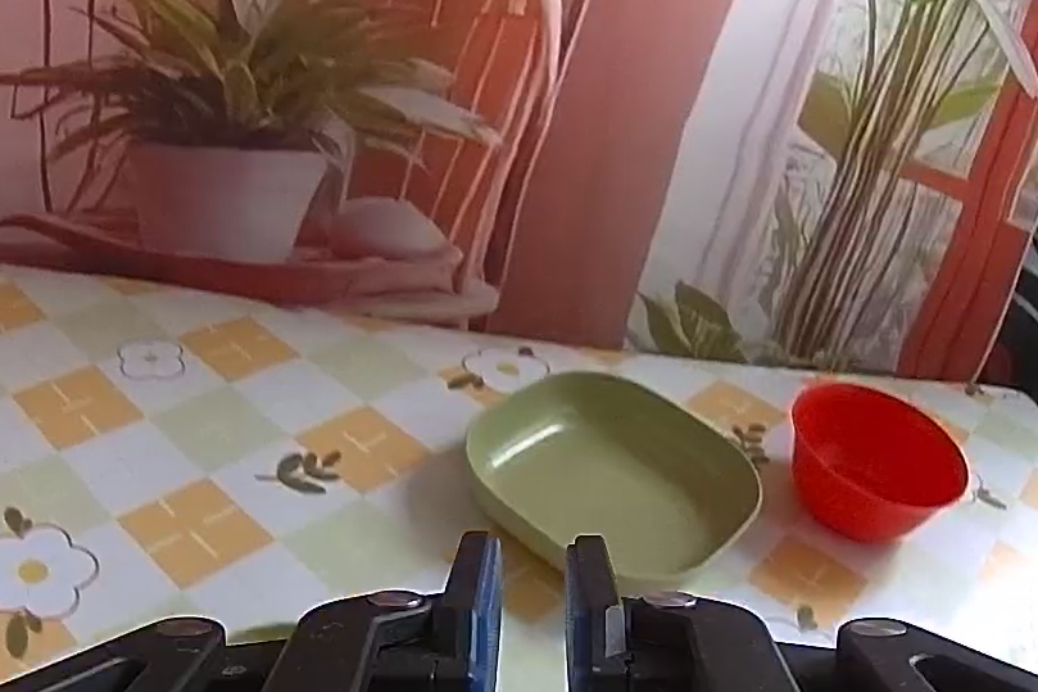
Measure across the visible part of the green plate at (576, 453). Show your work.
Physical span ≈ 14.7 cm
Edge pixels: (489, 408), (723, 549)
Span in the image = √((723 - 489)² + (549 - 408)²) = 273 px
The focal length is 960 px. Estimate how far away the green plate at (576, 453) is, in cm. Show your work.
Depth = focal length · physical span / span in the image = 960 · 14.7 / 273 = 51.7 cm
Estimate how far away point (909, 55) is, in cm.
70.0
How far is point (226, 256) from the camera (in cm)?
66.1
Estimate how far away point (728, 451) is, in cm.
52.8
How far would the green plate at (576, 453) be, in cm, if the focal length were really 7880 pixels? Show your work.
Depth = focal length · physical span / span in the image = 7880 · 14.7 / 273 = 424.3 cm
